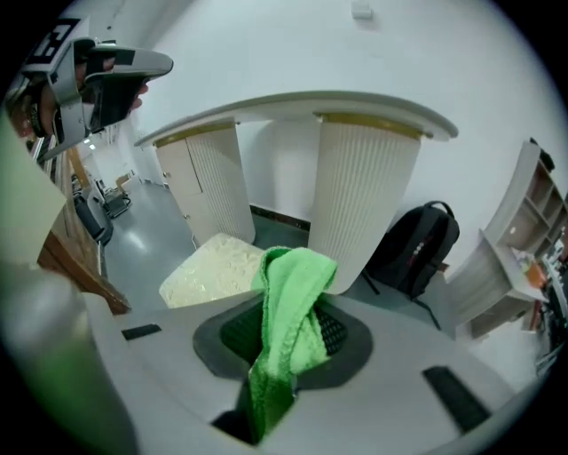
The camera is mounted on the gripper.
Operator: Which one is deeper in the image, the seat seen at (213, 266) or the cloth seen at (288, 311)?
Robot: the seat
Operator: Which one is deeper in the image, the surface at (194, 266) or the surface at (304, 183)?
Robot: the surface at (304, 183)
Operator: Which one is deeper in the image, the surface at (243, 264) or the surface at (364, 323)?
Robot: the surface at (243, 264)
